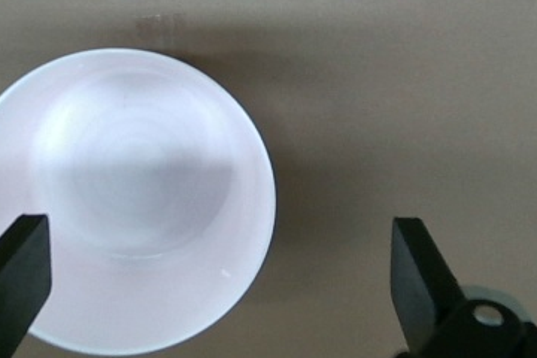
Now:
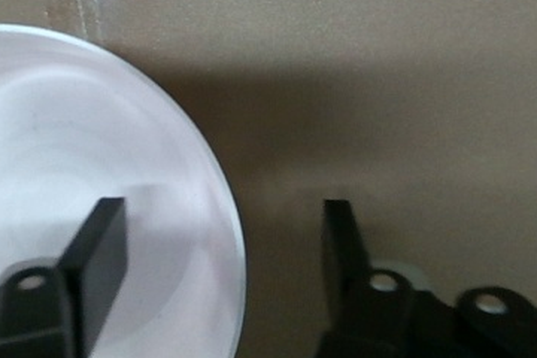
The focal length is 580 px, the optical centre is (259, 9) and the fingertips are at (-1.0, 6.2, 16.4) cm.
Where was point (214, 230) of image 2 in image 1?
[251, 170]
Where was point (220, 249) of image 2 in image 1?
[256, 181]
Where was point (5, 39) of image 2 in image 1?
[110, 56]
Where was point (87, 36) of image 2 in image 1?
[164, 45]
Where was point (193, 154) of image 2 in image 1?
[236, 124]
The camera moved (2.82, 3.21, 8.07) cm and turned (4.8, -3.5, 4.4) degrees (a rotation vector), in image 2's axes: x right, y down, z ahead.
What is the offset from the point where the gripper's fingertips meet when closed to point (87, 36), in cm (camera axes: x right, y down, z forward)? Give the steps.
Match in image 1: (164, 45)
Lens distortion: small
Without the rotation = (164, 45) rotated by (-4.8, 3.5, -4.4) degrees = (204, 99)
Shift in x = 204 - 87 = 117 px
Pixels from centre = 204 - 259 = -55 px
Depth = (focal length × move right - pixels from centre × move ahead) / shift = (580 × 2.82 - (-55) × 8.07) / 117 = (1635.6 - (-443.85)) / 117 = 2079.45 / 117 = 17.8 cm
Right of the camera = (x - centre x) × depth / focal length = (87 - 259) × 17.8 / 580 = -5.3 cm
Down from the camera = (y - centre y) × depth / focal length = (36 - 9) × 17.8 / 580 = 0.8 cm
From the fingertips = (right, down, depth) - fingertips = (-5.3, 0.8, 17.8) - (-1.0, 6.2, 16.4) = (-4.3, -5.4, 1.4) cm
If I closed now, would that point be between the fingertips? no
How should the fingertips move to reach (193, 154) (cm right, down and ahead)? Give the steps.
Match in image 1: (236, 124)
Lens distortion: small
Without the rotation = (236, 124) rotated by (-4.8, 3.5, -4.4) degrees = (282, 176)
Shift in x = 282 - 193 = 89 px
Pixels from centre = 282 - 259 = 23 px
Depth = (focal length × move right - pixels from centre × move ahead) / shift = (580 × 2.82 - 23 × 8.07) / 89 = (1635.6 - 185.61) / 89 = 1449.99 / 89 = 16.3 cm
Right of the camera = (x - centre x) × depth / focal length = (193 - 259) × 16.3 / 580 = -1.9 cm
Down from the camera = (y - centre y) × depth / focal length = (154 - 9) × 16.3 / 580 = 4.1 cm
From the fingertips = (right, down, depth) - fingertips = (-1.9, 4.1, 16.3) - (-1.0, 6.2, 16.4) = (-0.9, -2.1, -0.1) cm
If I closed now, would that point be between the fingertips? no
